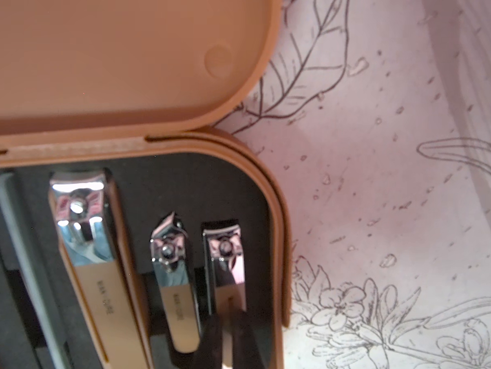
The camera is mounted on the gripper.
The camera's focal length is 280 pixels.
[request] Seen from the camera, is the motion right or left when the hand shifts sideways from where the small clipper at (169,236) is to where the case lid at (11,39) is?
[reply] Left
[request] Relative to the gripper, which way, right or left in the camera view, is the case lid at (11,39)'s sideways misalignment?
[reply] Left
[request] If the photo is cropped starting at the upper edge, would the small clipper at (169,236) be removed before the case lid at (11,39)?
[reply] No
